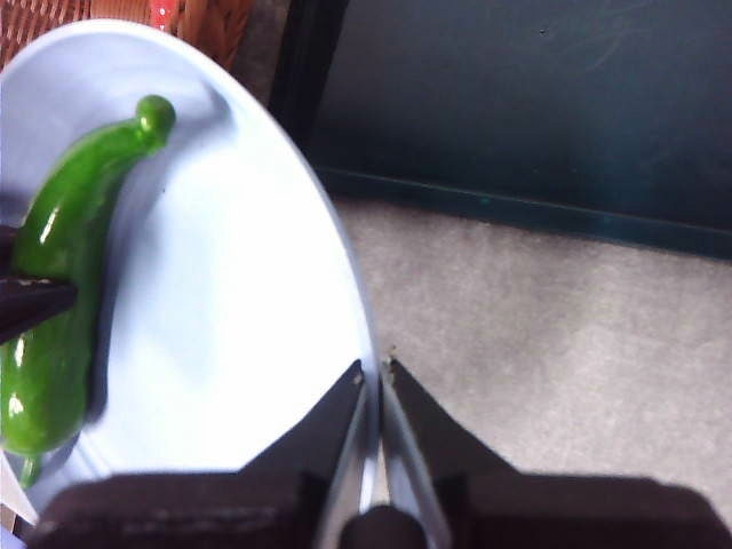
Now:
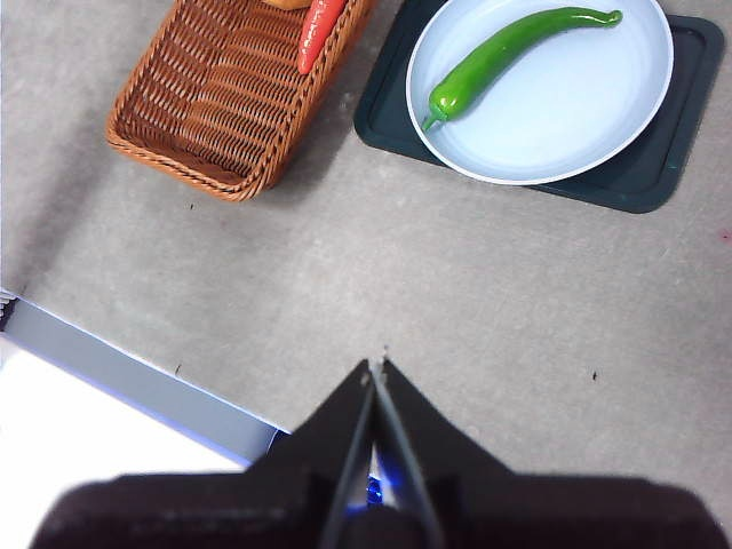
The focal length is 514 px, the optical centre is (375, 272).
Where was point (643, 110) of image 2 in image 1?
out of view
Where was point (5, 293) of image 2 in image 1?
out of view
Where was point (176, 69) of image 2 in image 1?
hidden
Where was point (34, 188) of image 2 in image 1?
out of view
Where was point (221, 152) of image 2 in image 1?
hidden
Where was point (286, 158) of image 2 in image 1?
hidden
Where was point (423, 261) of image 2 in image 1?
hidden
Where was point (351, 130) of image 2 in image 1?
hidden
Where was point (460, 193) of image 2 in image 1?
[455, 260]
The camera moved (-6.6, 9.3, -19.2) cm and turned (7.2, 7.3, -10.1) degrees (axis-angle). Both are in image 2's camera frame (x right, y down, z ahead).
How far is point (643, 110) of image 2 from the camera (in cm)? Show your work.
Match in image 1: out of view, so can't triangulate
Depth by eye: about 37.4 cm
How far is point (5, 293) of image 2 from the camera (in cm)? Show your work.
Match in image 1: out of view, so can't triangulate
Depth by eye: about 55.5 cm
